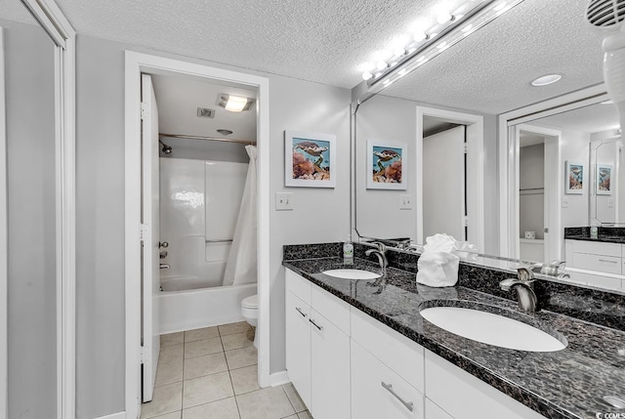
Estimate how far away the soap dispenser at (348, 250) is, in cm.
193.8
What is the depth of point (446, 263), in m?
1.295
